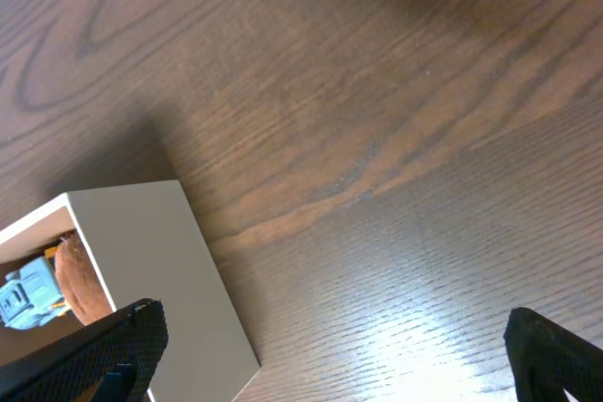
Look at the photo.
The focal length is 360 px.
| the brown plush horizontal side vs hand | left |
